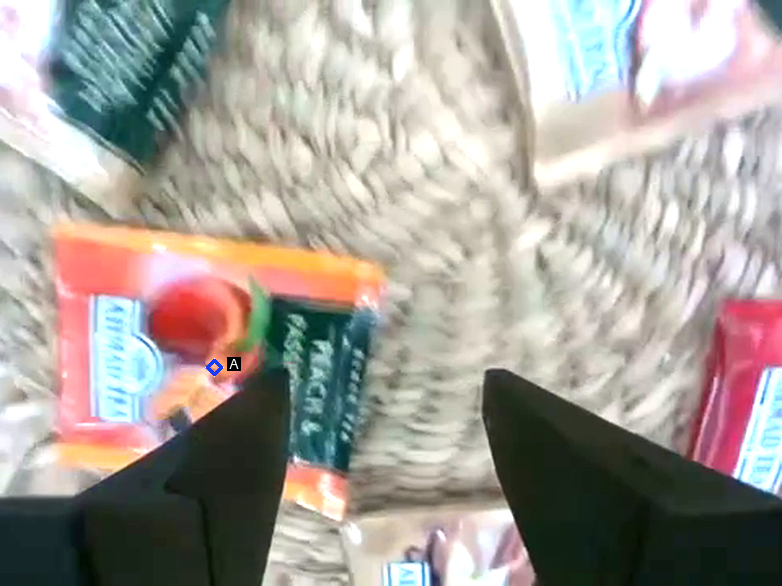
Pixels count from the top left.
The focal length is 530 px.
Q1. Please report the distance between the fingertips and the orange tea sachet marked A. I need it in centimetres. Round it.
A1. roughly 4 cm

